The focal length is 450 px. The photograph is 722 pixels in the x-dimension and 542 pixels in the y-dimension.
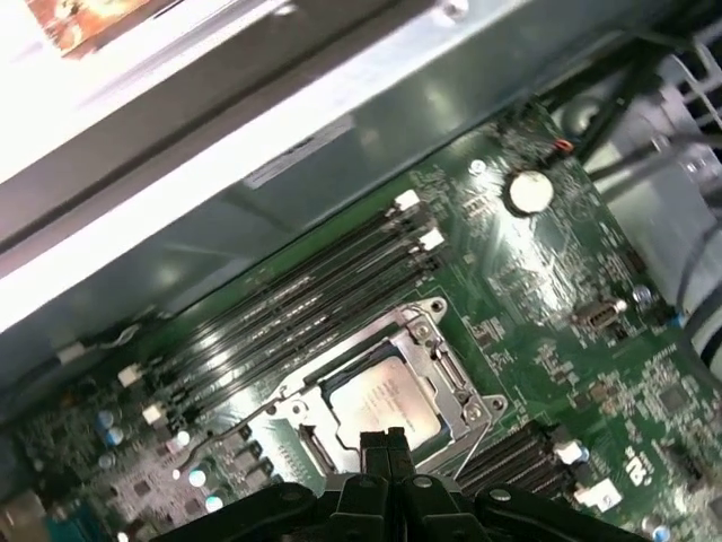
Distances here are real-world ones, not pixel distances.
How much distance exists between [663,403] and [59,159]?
10.12 inches

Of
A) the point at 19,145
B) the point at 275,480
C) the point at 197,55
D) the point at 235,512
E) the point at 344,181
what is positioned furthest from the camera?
the point at 19,145

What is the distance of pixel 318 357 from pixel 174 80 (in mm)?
164

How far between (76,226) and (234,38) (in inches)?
1.43

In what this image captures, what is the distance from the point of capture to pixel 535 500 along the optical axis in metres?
0.10

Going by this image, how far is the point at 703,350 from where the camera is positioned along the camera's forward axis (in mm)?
223

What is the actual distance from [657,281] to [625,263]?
23 mm

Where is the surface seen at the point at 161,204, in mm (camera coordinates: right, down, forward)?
(-29, -11, 66)

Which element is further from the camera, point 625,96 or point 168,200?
point 625,96

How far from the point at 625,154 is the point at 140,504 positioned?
30.2 centimetres

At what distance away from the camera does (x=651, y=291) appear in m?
0.22

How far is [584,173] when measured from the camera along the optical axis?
0.708 ft

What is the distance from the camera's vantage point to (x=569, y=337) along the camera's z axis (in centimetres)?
21.6

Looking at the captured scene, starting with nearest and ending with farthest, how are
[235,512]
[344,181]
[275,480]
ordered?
1. [235,512]
2. [344,181]
3. [275,480]

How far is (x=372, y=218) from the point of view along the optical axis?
212 millimetres

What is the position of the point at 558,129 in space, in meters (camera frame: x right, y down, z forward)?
(0.097, -0.071, 0.215)

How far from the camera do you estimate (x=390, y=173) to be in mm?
208

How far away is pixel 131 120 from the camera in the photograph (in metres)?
0.07

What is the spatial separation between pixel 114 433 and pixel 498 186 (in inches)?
8.50

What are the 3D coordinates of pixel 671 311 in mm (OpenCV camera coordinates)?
(144, 16, 203)

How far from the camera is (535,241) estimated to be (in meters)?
0.22

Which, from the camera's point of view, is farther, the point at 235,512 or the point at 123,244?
the point at 235,512
